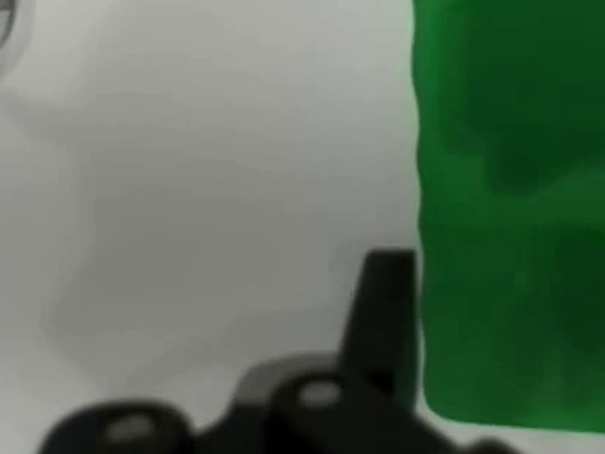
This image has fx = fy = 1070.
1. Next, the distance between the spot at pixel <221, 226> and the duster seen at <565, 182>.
8.0 centimeters
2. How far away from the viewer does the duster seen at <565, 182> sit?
19.5 centimeters
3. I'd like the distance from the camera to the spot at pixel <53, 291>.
26.1 centimeters
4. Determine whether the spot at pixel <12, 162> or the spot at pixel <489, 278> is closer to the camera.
the spot at pixel <489, 278>
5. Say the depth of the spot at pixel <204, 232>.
24.2 centimeters
